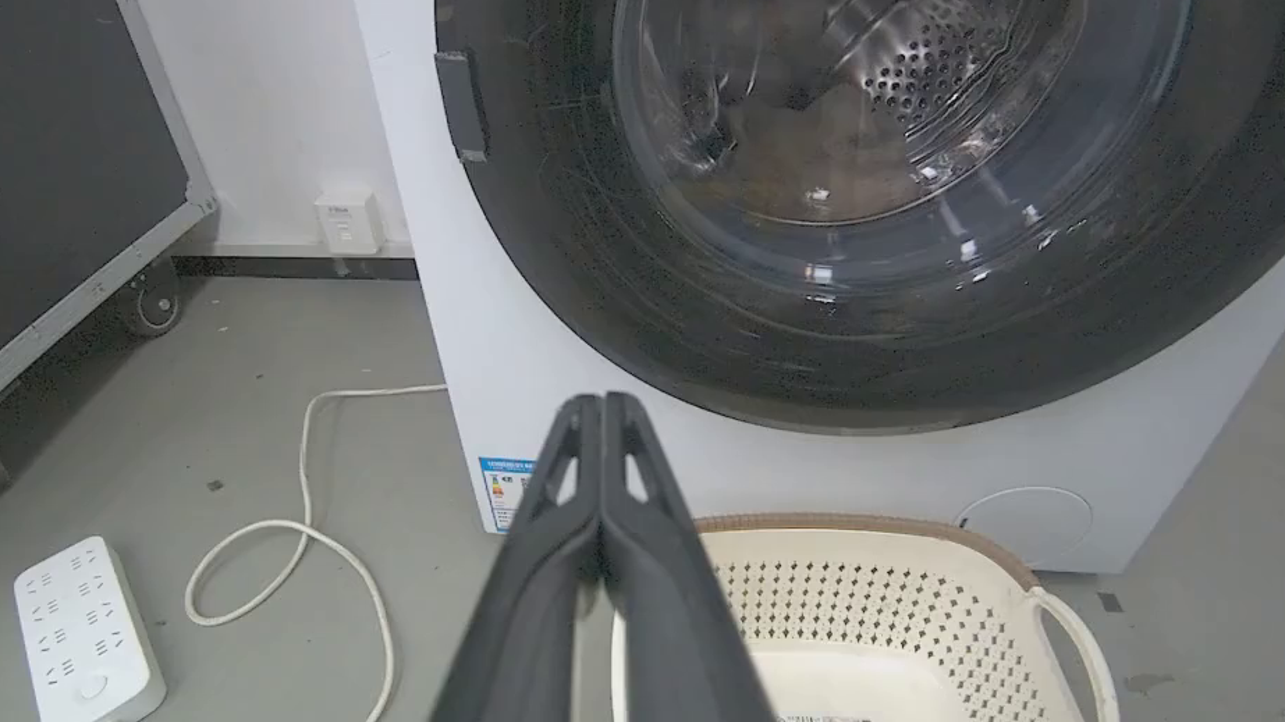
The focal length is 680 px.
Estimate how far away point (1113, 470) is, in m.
0.542
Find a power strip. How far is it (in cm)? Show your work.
Pixel: (92, 664)
Opposite edges: (30, 672), (142, 630)
Size in pixels = sqrt((142 - 30)^2 + (672 - 630)^2) = 120 px
Actual size: about 10.5 cm
Distance from the camera = focal length * actual size / size in pixels = 680 * 10.5 / 120 = 59.5 cm
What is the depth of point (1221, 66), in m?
0.330
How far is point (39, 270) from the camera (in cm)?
83.3
